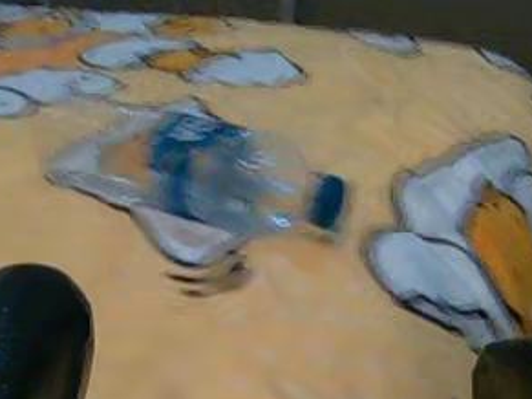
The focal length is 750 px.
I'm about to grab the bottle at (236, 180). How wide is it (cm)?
6.0 cm
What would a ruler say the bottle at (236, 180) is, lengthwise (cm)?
11.3 cm
